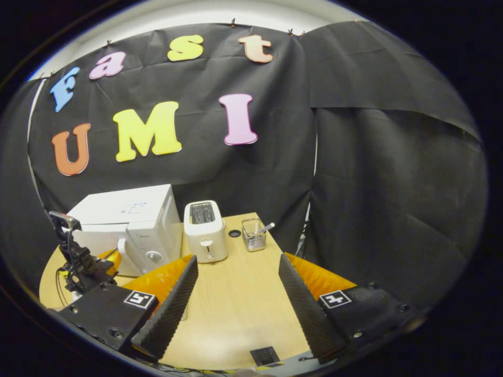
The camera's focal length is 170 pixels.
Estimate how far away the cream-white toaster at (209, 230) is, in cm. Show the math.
Real size ~ 12.3 cm
Edge pixels: (184, 232), (224, 230)
Apparent size = sqrt((224 - 184)**2 + (232 - 230)**2) = 40 px
Distance = focal length * real size / apparent size = 170 * 12.3 / 40 = 52.3 cm
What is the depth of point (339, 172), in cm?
70.6
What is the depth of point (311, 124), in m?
0.796
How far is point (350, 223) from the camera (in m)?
0.667
